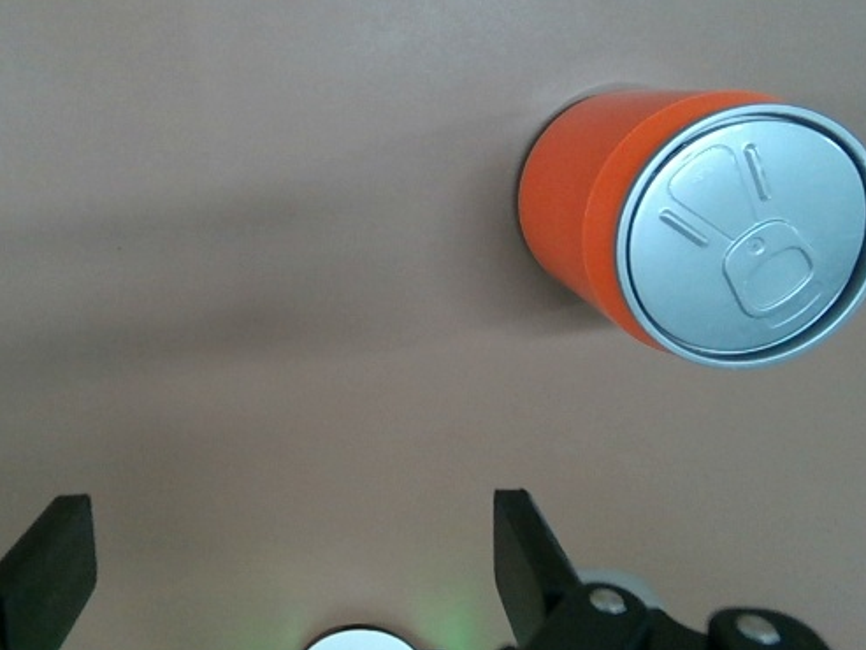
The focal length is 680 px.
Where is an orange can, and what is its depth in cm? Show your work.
Location: (715, 220)
Edge pixels: (700, 360), (704, 91)
Size in pixels = √((704 - 700)² + (360 - 91)²) = 269 px
Actual size ≈ 16.7 cm
Depth = focal length × actual size / size in pixels = 680 × 16.7 / 269 = 42.2 cm
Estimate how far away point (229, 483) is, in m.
0.674
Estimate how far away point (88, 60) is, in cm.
57.8
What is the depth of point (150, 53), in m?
0.577
